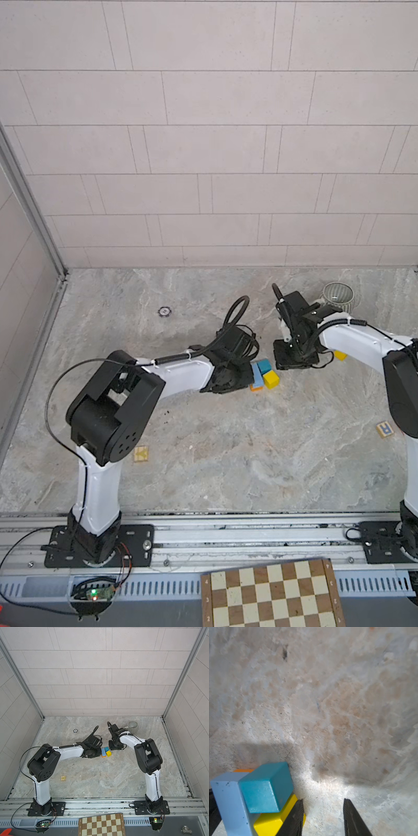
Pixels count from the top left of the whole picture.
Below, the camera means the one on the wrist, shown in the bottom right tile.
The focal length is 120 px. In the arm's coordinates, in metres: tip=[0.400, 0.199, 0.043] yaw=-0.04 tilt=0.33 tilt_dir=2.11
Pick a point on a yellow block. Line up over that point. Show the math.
Yellow block: at (270, 824)
Where the gripper would land: (325, 789)
Gap right in the image ≈ -0.042 m
Gap up in the image ≈ -0.017 m
Image right, in the arm's axes = (cos(yaw), sin(yaw)) = (cos(-0.04), sin(-0.04)) = (0.999, -0.040)
Image up, in the arm's axes = (-sin(yaw), cos(yaw)) = (0.040, 0.999)
Move = gap right × image right + gap up × image up = -0.042 × (0.999, -0.040) + (-0.017) × (0.040, 0.999) = (-0.043, -0.015) m
New position = tip + move = (0.400, 0.199) + (-0.043, -0.015) = (0.357, 0.184) m
Distance to move = √((-0.043)² + (-0.015)²) = 0.046 m
Lined up before the move (within 0.02 m)? 0.046 ≥ 0.02, so no
